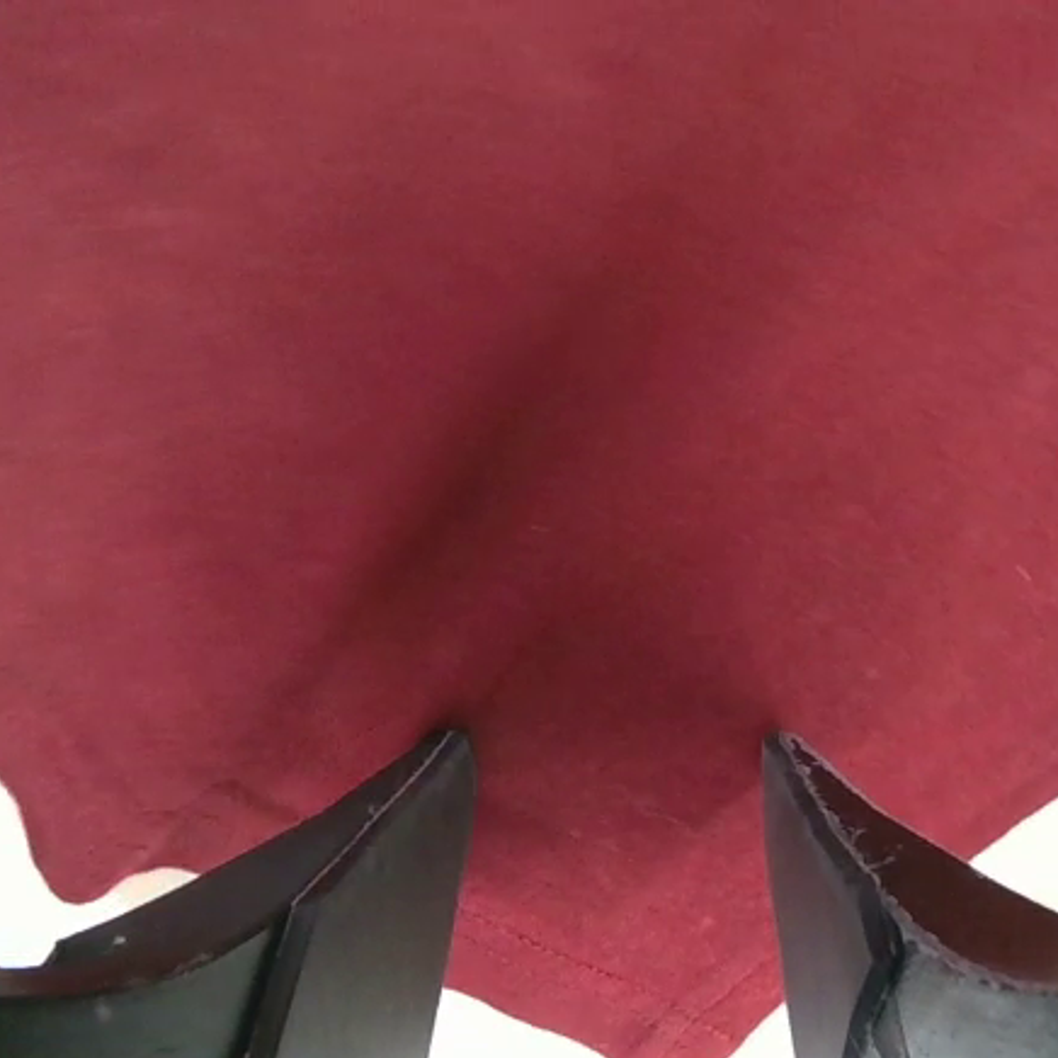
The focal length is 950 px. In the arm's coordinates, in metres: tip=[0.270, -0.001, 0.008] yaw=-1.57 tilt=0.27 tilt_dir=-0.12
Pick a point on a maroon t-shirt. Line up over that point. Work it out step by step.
Maroon t-shirt: pixel (649, 365)
Going straight down, the gripper lands at: (611, 736)
Error right in the picture: about 0.006 m
Error up in the picture: about 0.059 m
Picture right, in the arm's axes = (cos(yaw), sin(yaw)) = (cos(-1.57), sin(-1.57)) = (0.001, -1.000)
Picture up, in the arm's axes = (-sin(yaw), cos(yaw)) = (1.000, 0.001)
Move = error right * picture right + error up * picture up = 0.006 * (0.001, -1.000) + 0.059 * (1.000, 0.001) = (0.059, -0.006) m
Goal = tip + move = (0.270, -0.001) + (0.059, -0.006) = (0.329, -0.007) m
Distance to move = sqrt(0.059^2 + (-0.006)^2) = 0.059 m
Lined up before moving (within 0.02 m)? 0.059 >= 0.02, so no
